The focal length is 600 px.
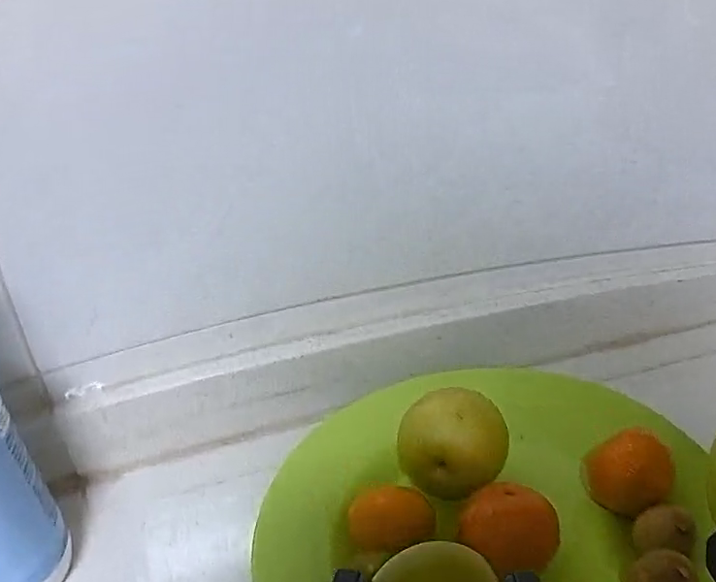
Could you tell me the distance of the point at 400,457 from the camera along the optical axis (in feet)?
0.81

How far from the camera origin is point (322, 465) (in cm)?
26.2

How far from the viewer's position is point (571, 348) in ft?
1.16

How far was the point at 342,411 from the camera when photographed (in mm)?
290

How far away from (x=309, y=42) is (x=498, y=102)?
0.321 ft

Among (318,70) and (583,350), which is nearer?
(318,70)

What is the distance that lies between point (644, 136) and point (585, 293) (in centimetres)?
10.3

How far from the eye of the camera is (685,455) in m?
0.25

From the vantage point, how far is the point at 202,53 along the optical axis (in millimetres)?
234

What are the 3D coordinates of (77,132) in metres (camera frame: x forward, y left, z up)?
(0.232, 0.120, 0.074)

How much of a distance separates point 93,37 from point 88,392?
0.565ft

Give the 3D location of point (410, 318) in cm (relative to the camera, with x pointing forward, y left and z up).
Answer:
(31.9, -2.8, -1.5)

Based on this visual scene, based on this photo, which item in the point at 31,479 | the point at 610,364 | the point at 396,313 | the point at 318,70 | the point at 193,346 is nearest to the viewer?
the point at 31,479

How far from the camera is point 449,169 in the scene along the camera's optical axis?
29.4 centimetres

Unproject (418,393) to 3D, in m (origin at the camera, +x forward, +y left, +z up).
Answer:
(0.301, -0.031, -0.052)

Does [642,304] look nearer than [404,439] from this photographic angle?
No

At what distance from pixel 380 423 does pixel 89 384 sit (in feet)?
0.50

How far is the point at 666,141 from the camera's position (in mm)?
320

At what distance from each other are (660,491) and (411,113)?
0.20m

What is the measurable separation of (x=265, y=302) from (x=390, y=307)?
0.220 feet

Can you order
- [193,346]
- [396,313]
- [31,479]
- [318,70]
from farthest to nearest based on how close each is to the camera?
[396,313] > [193,346] > [318,70] > [31,479]

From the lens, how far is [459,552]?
0.330ft

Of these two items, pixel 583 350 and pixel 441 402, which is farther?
pixel 583 350
